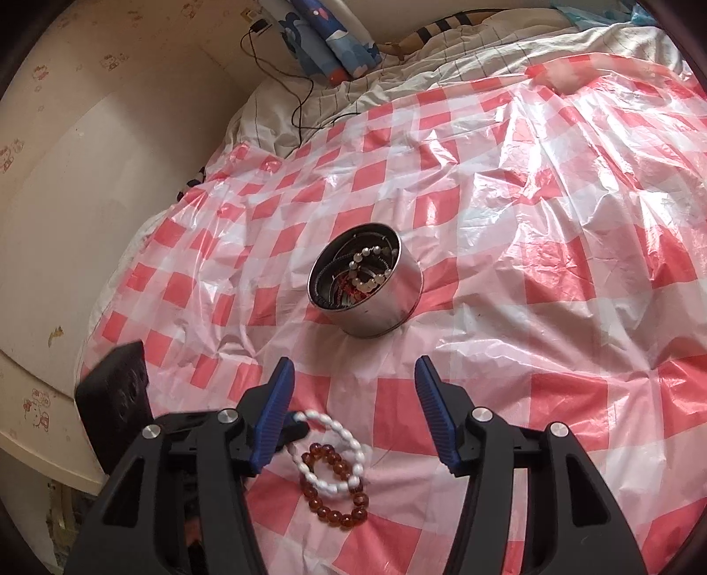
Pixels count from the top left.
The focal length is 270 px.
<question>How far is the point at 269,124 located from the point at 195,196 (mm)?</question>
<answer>Straight line: 324 millimetres.</answer>
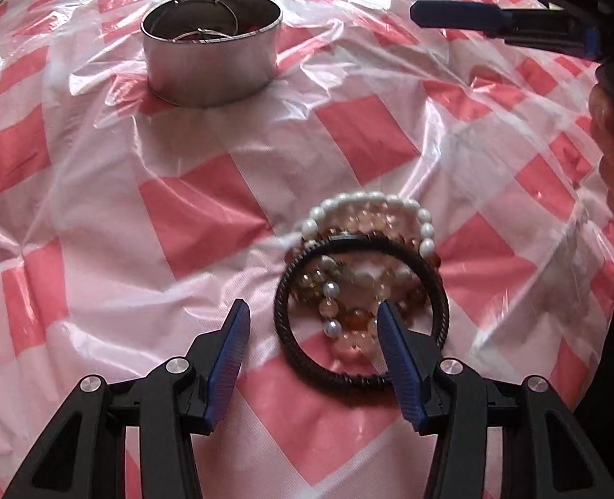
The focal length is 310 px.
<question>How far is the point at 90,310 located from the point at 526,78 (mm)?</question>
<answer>Straight line: 498 millimetres.</answer>
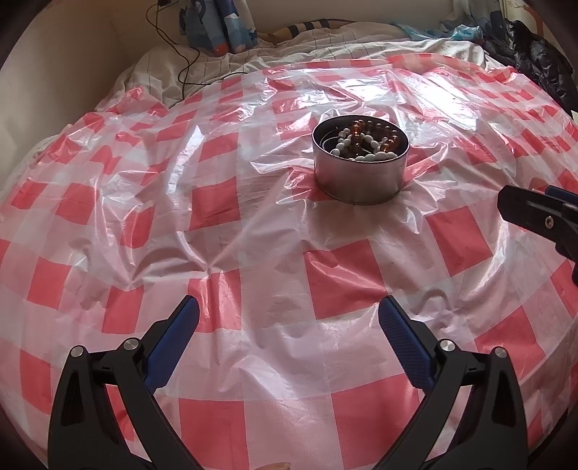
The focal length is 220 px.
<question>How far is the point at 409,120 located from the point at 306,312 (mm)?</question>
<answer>Straight line: 295 millimetres.</answer>
